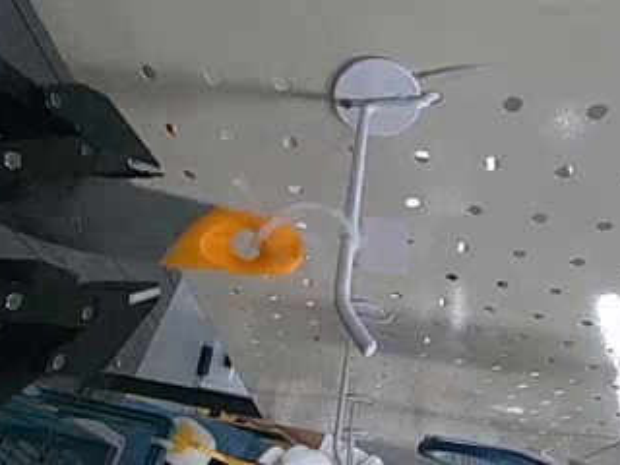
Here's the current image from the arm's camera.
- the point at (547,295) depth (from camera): 23.3 centimetres.
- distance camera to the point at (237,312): 34.1 centimetres.
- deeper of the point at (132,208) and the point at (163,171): The point at (163,171).
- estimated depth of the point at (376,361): 35.6 centimetres.
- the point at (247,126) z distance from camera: 18.7 centimetres.
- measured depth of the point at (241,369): 45.0 centimetres.
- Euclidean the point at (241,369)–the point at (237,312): 13.7 centimetres.
